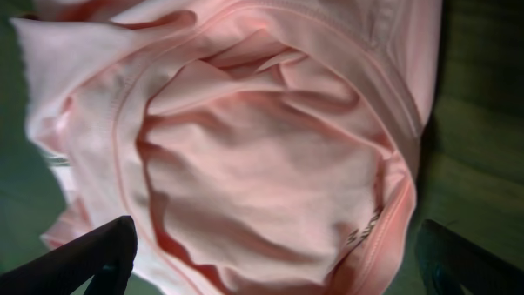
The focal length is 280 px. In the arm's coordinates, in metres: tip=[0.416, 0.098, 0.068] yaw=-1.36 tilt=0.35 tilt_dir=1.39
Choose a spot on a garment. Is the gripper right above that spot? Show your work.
Garment: pixel (231, 96)
Where the gripper would land: (307, 182)
Error right in the image: about -0.042 m
Error up in the image: about 0.040 m
Image right, in the arm's axes = (cos(yaw), sin(yaw)) = (cos(-1.36), sin(-1.36)) = (0.209, -0.978)
Image up, in the arm's axes = (-sin(yaw), cos(yaw)) = (0.978, 0.209)
Move = error right * image right + error up * image up = -0.042 * (0.209, -0.978) + 0.040 * (0.978, 0.209) = (0.030, 0.049) m
Target = tip + move = (0.416, 0.098) + (0.030, 0.049) = (0.446, 0.147) m
Length of the move = sqrt(0.030^2 + 0.049^2) = 0.057 m
Lined up (within 0.02 m)? 0.057 >= 0.02, so no
